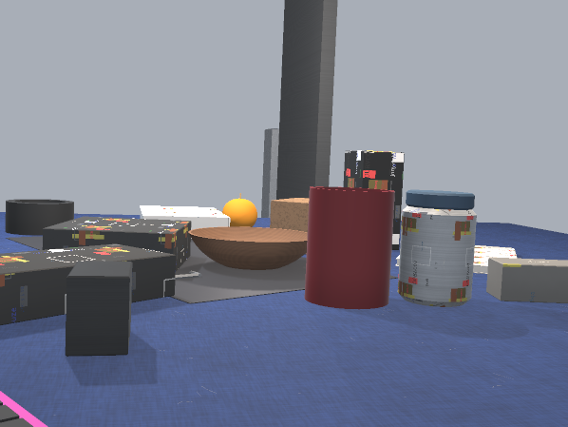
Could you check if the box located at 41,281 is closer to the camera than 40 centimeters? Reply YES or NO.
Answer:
NO
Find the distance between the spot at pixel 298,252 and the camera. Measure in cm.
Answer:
About 77.5 centimeters
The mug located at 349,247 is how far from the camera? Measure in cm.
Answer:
About 59.5 centimeters
